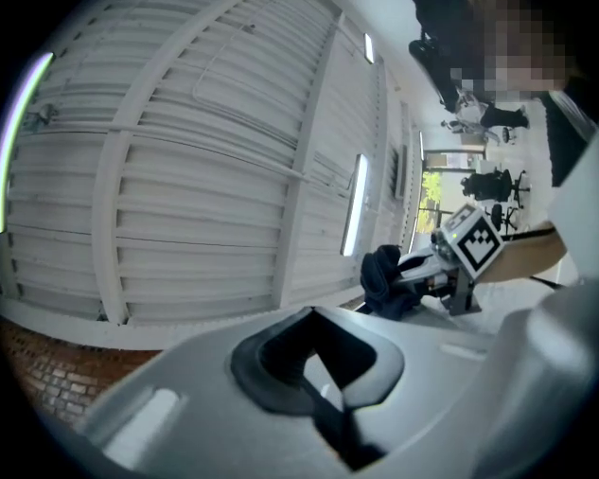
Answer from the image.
Query: distance from camera to the white ribbed ceiling at pixel <187, 140>?
(1) 26.7 inches
(2) 54.6 inches
Result: 1
Query: What is the distance between the camera and the spot at <174, 210>?
(1) 18.3 inches
(2) 31.4 inches
(3) 53.9 inches
Result: 2
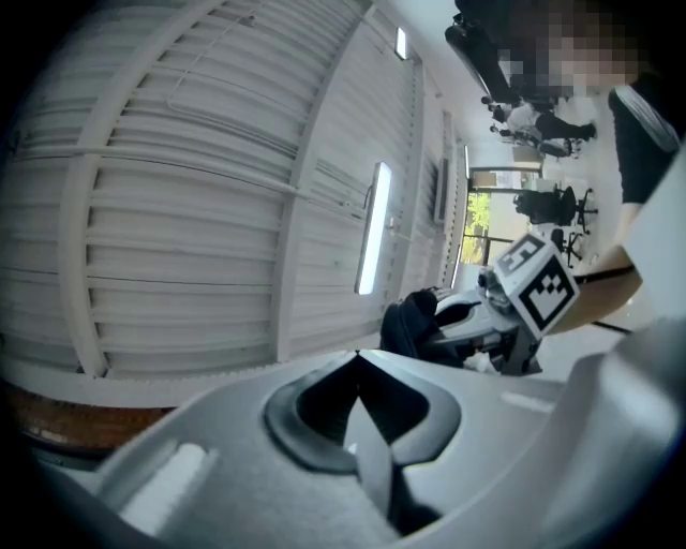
Query: distance from camera to the cloth at pixel <407, 323>?
(1) 9.4 inches
(2) 5.5 inches
Result: 2
Query: What is the distance between the camera and the spot at <458, 157>?
(1) 270.6 inches
(2) 514.6 inches
(3) 142.3 inches
(4) 978.7 inches
Result: 3
